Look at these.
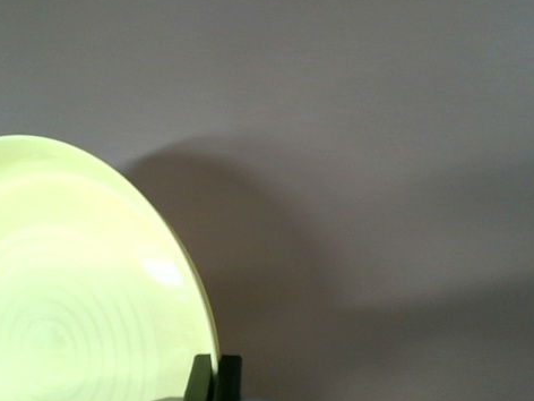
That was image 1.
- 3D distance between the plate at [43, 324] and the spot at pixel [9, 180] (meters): 0.065
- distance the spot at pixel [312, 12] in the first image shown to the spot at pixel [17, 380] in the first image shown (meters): 0.230
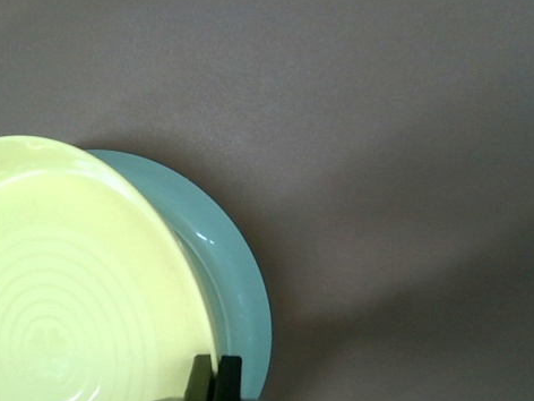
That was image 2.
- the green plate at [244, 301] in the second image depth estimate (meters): 0.205
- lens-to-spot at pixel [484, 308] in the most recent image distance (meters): 0.197
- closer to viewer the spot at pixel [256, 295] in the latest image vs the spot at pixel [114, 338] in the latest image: spot at pixel [114, 338] in the latest image
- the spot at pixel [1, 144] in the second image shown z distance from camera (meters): 0.168
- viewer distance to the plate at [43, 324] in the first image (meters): 0.188
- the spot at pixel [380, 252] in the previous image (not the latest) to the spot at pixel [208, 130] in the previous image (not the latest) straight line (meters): 0.116
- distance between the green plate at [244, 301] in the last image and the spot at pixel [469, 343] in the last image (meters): 0.104
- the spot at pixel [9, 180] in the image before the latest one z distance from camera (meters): 0.183
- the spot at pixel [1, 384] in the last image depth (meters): 0.190
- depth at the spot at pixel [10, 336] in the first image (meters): 0.191
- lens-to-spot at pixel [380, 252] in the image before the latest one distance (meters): 0.232
